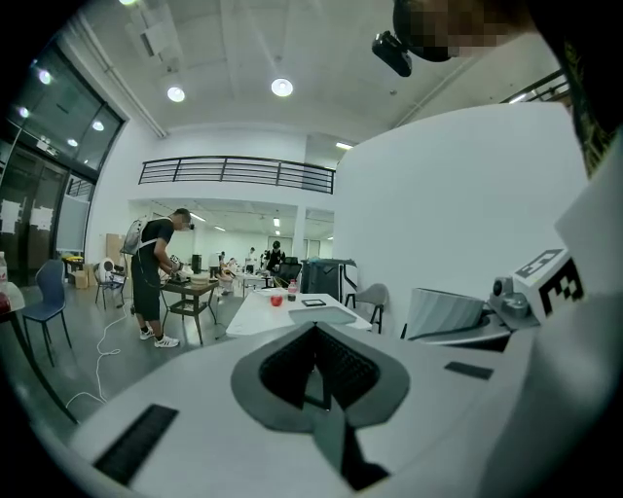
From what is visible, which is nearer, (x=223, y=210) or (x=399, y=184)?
(x=399, y=184)

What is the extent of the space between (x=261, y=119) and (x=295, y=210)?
296.7 centimetres

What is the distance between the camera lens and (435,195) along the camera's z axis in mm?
1087

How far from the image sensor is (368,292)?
1838 mm

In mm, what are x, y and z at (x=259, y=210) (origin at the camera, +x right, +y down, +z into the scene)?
(-1574, -1173, 4193)

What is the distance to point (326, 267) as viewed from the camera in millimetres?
1964

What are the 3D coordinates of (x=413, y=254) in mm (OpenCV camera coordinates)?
(1041, 50, 1337)

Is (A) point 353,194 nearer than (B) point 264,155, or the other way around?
(A) point 353,194

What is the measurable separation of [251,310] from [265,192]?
3.275 metres

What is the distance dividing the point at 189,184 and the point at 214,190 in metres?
0.812

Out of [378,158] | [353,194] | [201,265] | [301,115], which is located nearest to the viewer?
[378,158]

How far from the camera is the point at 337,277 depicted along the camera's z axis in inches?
77.57

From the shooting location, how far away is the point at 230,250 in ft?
20.179

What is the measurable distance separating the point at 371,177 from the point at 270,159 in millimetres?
2843

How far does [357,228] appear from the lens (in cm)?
249.7

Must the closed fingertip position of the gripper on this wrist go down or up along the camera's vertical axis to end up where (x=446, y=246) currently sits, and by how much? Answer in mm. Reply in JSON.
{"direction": "up", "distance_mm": 78}

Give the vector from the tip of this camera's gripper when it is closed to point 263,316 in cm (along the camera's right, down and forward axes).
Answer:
(-27.2, 31.2, 62.6)

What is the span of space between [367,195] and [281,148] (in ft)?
10.068

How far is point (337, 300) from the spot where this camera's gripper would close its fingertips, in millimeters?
1998

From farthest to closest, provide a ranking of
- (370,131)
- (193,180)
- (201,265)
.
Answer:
(201,265)
(370,131)
(193,180)

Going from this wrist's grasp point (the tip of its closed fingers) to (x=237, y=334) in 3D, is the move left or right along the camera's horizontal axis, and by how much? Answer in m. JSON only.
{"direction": "left", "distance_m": 0.314}

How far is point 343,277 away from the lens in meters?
1.990

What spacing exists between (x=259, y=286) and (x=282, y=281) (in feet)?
4.138

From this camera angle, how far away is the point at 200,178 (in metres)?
3.172

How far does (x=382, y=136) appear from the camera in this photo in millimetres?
1822

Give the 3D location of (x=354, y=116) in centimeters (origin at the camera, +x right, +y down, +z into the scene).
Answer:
(133.1, -414.9, 353.0)
